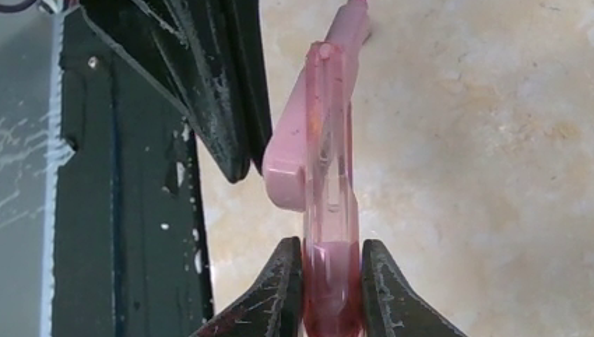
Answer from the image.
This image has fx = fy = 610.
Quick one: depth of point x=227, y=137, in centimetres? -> 15.7 centimetres.
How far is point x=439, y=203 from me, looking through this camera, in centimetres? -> 29.7 centimetres.
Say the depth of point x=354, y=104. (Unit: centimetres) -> 34.8 centimetres.
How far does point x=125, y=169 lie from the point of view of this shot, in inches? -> 16.8 inches.
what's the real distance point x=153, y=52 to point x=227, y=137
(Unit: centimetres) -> 4.5 centimetres.
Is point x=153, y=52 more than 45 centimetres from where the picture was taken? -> No.
